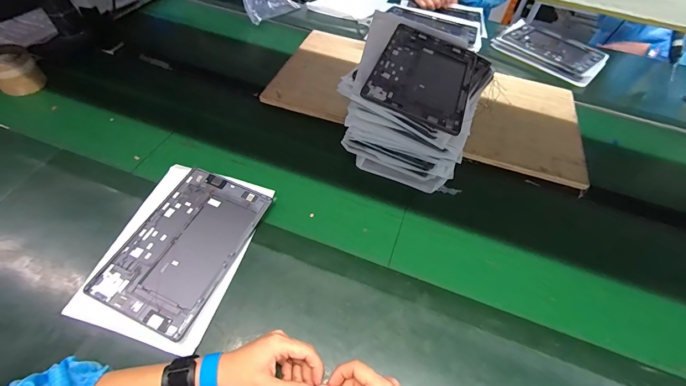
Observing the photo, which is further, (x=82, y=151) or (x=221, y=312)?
(x=82, y=151)

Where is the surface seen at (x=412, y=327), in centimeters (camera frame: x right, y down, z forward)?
(10.0, 19.2, 46.6)

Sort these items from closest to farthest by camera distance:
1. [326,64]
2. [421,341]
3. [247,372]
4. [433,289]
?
[247,372], [421,341], [433,289], [326,64]

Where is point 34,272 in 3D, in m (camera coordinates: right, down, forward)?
(-0.446, 0.115, 0.470)

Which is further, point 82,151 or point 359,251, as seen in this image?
point 82,151

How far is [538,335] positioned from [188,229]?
0.556 metres

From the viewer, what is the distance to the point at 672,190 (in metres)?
0.979

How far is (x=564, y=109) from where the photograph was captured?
77.4 centimetres

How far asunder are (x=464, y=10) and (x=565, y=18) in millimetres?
1581

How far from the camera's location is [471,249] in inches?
22.23

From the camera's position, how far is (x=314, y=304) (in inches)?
18.84

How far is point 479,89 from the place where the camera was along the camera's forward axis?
0.608m

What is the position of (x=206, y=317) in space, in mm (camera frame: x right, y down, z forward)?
(-192, 174, 457)

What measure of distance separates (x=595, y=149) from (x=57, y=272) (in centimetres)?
148.2

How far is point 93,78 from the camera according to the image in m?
0.795

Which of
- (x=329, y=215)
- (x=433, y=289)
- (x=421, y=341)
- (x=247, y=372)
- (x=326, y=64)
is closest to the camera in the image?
(x=247, y=372)

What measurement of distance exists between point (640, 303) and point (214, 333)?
671mm

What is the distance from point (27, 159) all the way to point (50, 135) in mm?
96

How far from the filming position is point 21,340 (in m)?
0.420

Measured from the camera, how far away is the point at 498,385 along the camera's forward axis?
435mm

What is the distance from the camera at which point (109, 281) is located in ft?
1.544

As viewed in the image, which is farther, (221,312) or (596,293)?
(596,293)

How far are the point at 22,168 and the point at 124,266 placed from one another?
0.270 m
